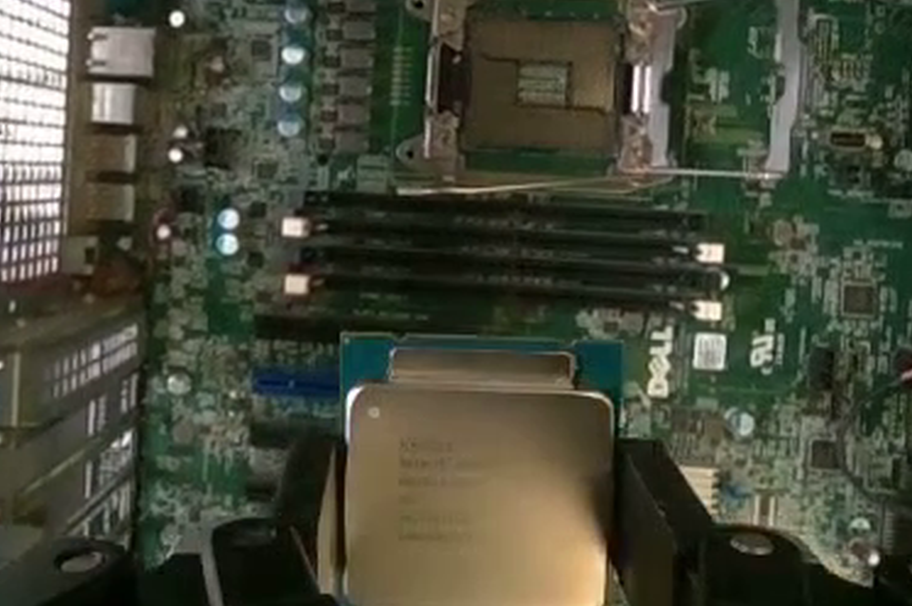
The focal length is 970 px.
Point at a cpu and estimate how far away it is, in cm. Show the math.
Location: (475, 499)
Opposite edges: (347, 483), (610, 500)
Size in the image = √((610 − 347)² + (500 − 483)²) = 264 px
Physical size ≈ 3.9 cm
Depth = focal length × physical size / size in the image = 970 × 3.9 / 264 = 14.3 cm
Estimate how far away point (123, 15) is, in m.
0.35
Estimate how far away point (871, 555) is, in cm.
34.7
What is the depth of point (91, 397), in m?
0.32
